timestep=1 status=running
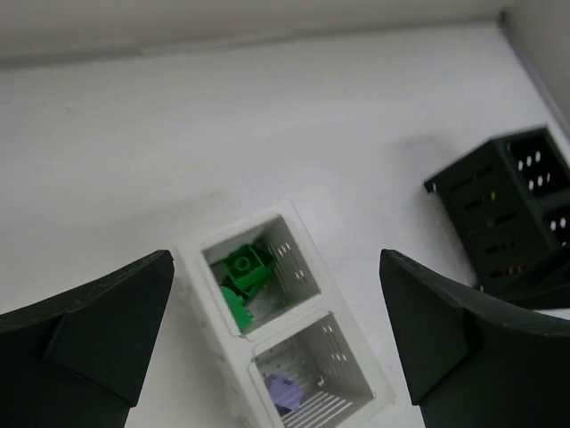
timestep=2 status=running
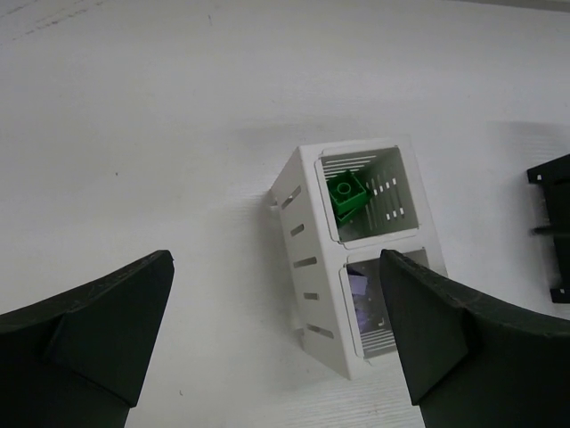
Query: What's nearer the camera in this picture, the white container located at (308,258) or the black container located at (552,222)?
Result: The white container
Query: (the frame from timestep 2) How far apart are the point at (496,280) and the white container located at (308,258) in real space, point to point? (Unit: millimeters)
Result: ~293 millimetres
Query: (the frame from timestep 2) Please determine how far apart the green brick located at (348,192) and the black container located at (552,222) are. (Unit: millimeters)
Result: ~322 millimetres
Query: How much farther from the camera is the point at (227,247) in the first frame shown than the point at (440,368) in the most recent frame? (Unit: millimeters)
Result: 217 millimetres
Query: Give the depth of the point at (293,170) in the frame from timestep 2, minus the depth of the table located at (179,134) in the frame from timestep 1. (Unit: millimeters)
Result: -129 millimetres
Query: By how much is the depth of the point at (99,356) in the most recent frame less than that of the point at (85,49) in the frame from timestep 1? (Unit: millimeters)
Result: 347 millimetres
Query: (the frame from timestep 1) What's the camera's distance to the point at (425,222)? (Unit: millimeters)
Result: ~503 millimetres
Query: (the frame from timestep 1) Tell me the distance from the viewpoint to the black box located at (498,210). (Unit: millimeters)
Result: ~422 millimetres
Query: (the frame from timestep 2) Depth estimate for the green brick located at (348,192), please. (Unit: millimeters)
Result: ~342 millimetres
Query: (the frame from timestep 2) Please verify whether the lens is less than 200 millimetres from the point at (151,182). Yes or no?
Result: No
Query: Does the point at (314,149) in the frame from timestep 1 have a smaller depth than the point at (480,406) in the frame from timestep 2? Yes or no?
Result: No
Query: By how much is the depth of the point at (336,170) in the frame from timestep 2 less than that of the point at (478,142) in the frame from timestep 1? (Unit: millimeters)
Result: 243 millimetres
